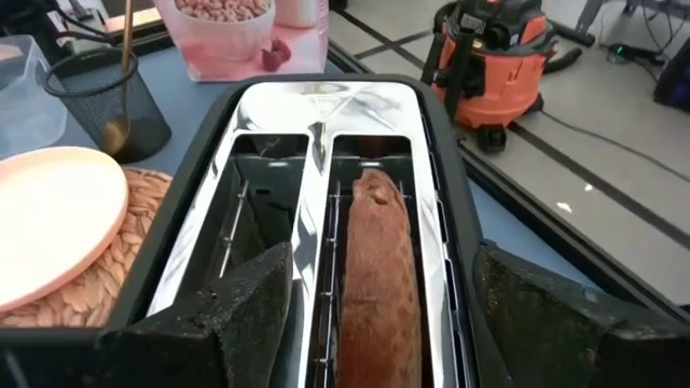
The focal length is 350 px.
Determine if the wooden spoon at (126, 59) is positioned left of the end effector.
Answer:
yes
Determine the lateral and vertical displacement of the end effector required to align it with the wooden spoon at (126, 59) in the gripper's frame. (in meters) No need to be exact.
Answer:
left: 0.24 meters; up: 0.06 meters
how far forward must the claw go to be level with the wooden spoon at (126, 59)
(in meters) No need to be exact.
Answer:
about 0.29 meters
